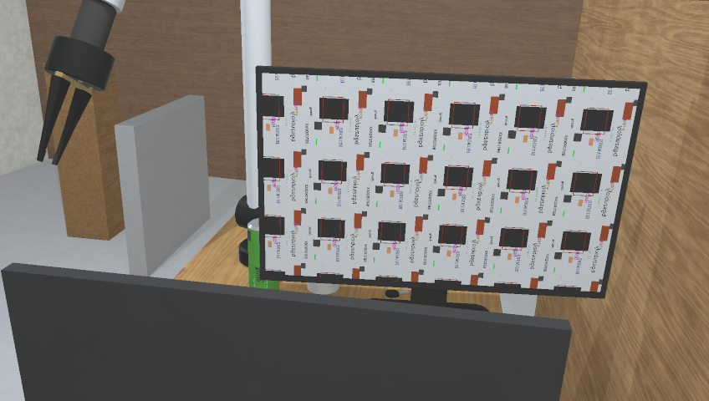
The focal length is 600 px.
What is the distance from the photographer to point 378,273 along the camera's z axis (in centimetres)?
92.1

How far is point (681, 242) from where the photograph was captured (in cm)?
78.6

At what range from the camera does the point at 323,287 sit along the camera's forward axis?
105.5cm

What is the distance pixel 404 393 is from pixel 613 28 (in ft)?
2.96

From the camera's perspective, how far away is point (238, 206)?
3.735 ft

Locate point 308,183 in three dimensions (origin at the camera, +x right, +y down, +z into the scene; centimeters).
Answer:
(-6.7, -2.5, 87.7)

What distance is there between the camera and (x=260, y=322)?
25.14 inches

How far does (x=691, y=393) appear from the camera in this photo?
2.370 feet

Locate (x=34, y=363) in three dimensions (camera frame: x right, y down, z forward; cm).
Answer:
(-37.8, 19.3, 70.4)

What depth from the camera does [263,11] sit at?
1005 mm

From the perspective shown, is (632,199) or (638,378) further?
(632,199)

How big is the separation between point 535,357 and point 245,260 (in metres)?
0.67

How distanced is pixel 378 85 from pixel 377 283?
0.31 m

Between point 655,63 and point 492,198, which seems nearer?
point 492,198

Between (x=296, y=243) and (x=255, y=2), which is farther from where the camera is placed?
(x=255, y=2)

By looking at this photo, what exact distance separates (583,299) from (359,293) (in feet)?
1.65

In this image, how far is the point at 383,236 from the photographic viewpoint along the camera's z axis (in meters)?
0.90

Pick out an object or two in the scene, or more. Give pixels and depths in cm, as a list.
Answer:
- monitor (442,180): 86.5 cm
